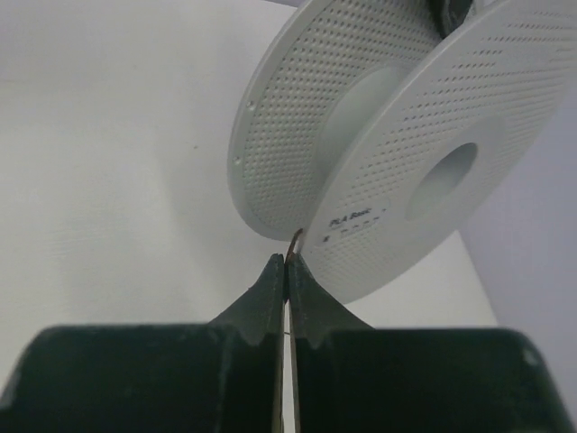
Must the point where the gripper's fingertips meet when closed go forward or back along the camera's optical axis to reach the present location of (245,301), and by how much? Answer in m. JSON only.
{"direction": "back", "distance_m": 0.056}

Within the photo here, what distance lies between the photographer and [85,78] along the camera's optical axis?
0.403 metres

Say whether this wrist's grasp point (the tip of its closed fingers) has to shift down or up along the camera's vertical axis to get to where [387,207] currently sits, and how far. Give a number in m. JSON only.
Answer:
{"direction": "up", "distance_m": 0.024}

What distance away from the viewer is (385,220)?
18.0 centimetres

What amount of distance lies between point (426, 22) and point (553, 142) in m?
0.414

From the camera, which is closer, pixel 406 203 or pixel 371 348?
pixel 371 348

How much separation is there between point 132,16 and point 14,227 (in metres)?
0.318

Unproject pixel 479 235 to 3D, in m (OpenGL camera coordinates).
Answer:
(0.316, -0.024, -0.583)

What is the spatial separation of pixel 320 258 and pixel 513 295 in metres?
0.517

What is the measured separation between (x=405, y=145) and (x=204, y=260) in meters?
0.297

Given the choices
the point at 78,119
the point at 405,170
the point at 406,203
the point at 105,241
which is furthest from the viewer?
the point at 78,119

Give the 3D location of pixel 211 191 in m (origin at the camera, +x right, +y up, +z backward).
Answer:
(-0.094, 0.036, -0.425)

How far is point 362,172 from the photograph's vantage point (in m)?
0.137

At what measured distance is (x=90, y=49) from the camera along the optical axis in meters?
0.419

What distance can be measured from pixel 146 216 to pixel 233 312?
1.067ft

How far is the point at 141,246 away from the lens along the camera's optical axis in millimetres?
365

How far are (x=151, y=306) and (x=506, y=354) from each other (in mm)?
361

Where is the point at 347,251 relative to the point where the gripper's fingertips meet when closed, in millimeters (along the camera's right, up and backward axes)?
(31, 2, -29)

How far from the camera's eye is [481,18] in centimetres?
11.2

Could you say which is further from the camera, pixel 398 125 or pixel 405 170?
pixel 405 170

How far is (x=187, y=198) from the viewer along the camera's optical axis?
0.407m

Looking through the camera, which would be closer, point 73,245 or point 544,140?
point 73,245

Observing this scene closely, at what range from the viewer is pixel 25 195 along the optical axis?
0.333 m

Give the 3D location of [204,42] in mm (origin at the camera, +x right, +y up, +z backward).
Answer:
(-124, 258, -506)

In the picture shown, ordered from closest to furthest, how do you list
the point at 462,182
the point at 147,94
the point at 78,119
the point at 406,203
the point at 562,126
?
the point at 406,203 < the point at 462,182 < the point at 78,119 < the point at 147,94 < the point at 562,126

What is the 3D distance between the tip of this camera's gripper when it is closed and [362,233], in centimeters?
4.7

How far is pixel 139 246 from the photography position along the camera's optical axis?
364 mm
